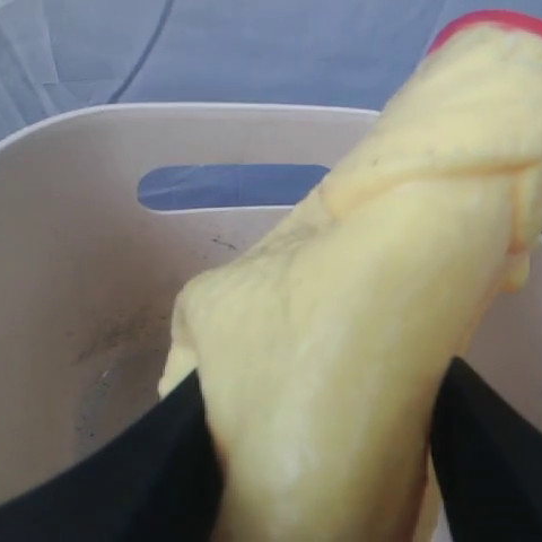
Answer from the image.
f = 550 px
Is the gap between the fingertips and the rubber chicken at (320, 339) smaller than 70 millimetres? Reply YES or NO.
YES

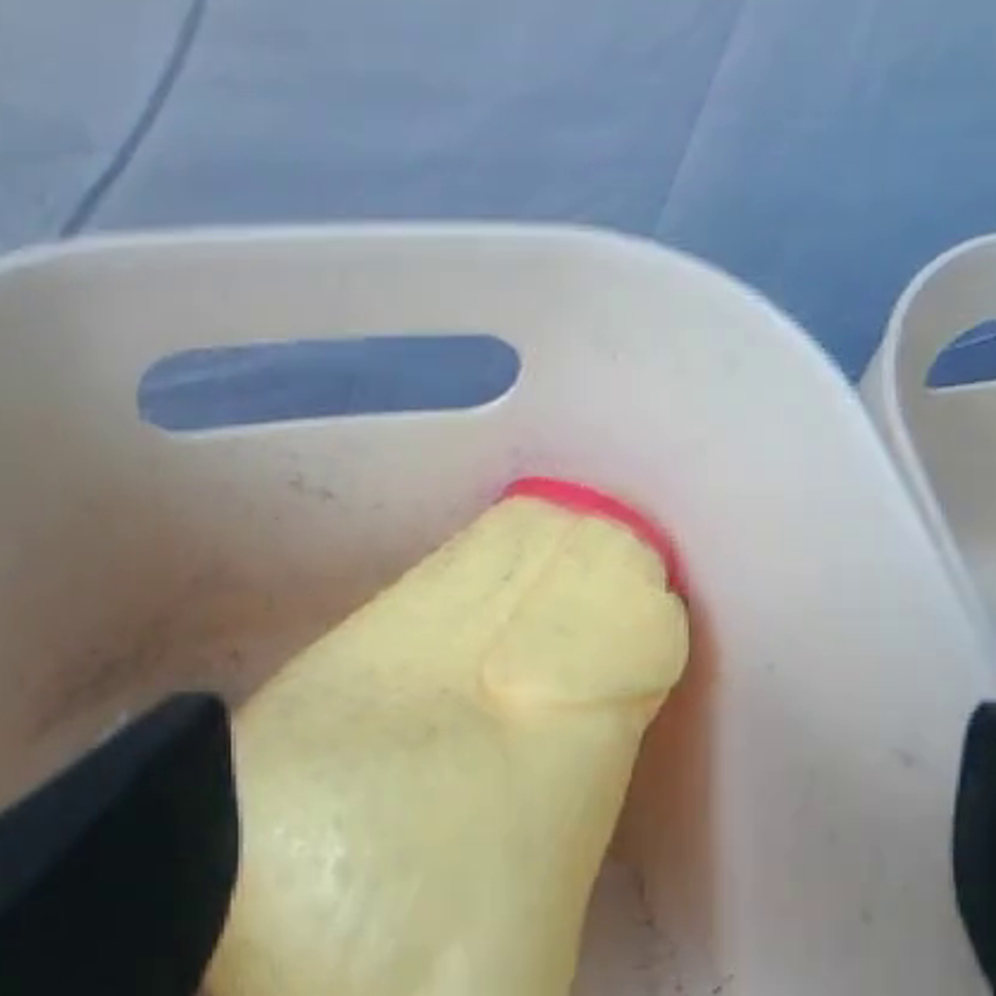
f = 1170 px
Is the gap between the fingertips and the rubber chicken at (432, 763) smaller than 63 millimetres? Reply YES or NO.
NO

